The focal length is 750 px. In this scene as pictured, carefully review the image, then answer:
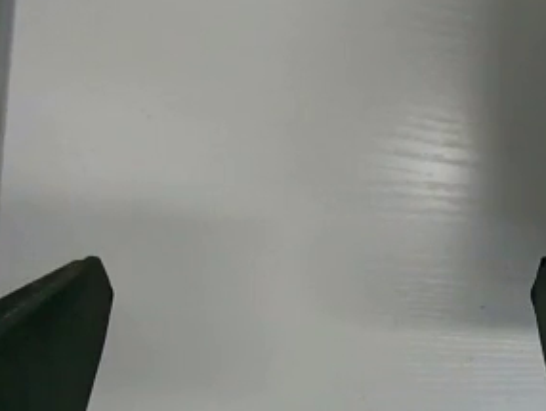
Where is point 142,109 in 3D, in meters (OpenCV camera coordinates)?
(-0.054, -0.040, 0.317)

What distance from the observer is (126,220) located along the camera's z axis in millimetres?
319

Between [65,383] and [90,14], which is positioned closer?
[65,383]

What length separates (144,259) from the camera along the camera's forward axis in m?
0.320

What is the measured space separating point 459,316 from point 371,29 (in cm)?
13.1

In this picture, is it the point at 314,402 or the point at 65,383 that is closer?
the point at 65,383

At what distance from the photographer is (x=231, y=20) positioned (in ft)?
1.038

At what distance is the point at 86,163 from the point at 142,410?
105 millimetres

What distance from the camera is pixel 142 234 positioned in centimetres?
31.9

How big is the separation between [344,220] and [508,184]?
0.247 feet

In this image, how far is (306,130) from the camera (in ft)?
1.048

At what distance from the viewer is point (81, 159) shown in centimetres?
31.7

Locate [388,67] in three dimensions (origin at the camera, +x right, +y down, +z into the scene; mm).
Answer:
(50, -59, 319)

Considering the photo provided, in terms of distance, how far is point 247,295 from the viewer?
0.322 metres

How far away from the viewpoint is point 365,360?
325mm

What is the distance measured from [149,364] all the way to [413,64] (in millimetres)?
170

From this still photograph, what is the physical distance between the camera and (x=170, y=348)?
32.2 cm

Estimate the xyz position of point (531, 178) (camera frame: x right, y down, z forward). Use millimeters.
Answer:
(115, -12, 324)

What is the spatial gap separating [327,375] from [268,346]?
0.029 m

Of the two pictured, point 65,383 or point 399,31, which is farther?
point 399,31

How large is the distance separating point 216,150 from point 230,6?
61 millimetres
